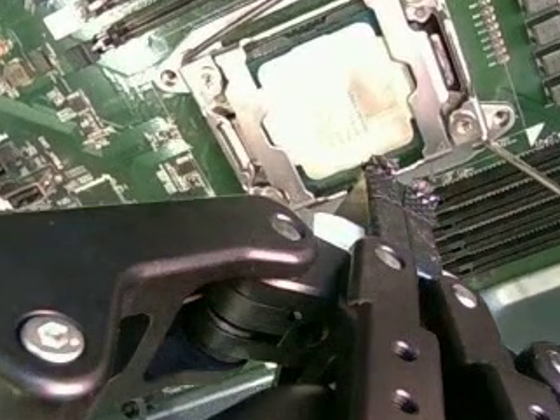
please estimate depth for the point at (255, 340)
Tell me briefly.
It's roughly 4.3 inches from the lens.
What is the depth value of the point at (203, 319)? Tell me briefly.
Looks like 4.2 inches.
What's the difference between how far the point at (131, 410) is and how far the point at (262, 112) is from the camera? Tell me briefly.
2.5 inches behind.
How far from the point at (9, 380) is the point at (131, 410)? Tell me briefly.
The distance is about 9.2 inches.
